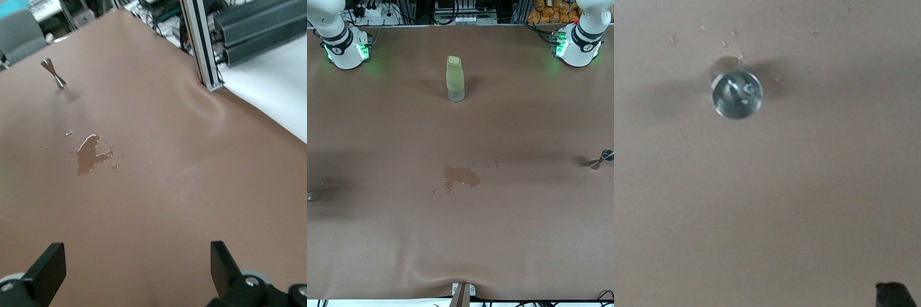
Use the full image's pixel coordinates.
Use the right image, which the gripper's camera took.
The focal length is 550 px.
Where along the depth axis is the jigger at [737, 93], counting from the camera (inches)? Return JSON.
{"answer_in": 20.0}

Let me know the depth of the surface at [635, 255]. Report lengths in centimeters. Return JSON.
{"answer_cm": 67.1}

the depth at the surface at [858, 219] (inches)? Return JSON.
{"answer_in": 27.3}

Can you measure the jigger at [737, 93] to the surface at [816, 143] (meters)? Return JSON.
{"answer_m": 0.176}

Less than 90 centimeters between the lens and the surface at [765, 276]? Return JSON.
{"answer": true}

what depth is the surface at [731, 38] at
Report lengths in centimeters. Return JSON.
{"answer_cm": 60.4}

